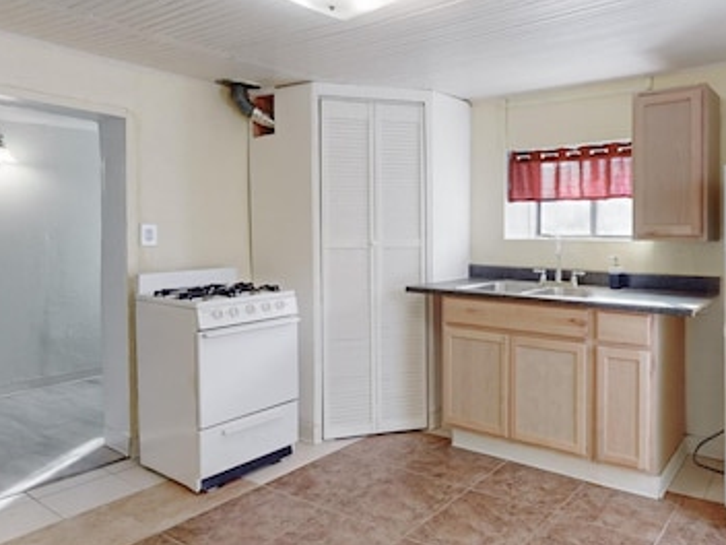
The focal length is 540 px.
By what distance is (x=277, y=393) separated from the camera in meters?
3.44

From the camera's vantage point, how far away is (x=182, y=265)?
379 centimetres

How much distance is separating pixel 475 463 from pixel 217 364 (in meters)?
1.55

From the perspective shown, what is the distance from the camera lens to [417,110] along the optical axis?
3.72 meters

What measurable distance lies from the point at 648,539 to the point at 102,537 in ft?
7.92

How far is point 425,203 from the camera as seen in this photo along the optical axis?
374 centimetres

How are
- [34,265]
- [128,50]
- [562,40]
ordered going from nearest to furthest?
1. [562,40]
2. [128,50]
3. [34,265]

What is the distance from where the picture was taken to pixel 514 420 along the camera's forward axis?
10.3 ft

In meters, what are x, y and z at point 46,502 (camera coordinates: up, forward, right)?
(-1.12, 3.18, -1.51)

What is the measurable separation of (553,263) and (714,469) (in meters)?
1.56

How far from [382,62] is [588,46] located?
119 centimetres

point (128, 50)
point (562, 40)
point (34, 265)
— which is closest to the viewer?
point (562, 40)

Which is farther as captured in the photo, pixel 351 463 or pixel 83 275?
pixel 83 275

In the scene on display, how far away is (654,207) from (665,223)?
11cm

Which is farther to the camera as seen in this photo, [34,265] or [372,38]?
[34,265]

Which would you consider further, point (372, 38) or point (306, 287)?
point (306, 287)

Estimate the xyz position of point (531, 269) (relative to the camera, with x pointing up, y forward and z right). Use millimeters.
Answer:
(24, 3714, 1209)

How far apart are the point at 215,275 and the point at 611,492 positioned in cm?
274

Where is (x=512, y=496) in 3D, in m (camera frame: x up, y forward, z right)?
(-1.15, 2.79, 0.79)

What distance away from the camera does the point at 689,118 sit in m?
2.55

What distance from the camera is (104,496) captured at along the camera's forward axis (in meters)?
3.21

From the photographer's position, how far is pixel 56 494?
3269 millimetres

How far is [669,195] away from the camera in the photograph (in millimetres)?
2663
